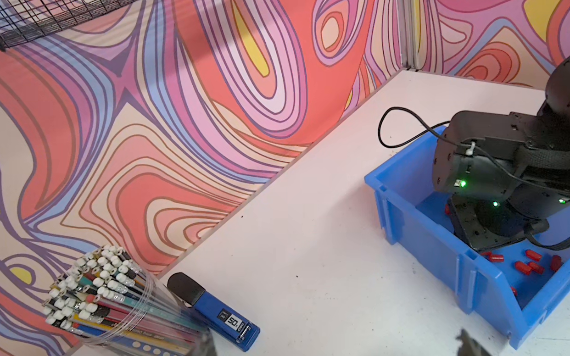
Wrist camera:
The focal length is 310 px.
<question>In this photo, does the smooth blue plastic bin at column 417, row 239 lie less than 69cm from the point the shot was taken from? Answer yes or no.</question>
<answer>Yes.</answer>
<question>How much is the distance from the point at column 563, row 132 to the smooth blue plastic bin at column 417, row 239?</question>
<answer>Around 20.9cm.</answer>
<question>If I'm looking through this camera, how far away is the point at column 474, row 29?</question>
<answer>Around 69.8cm.</answer>
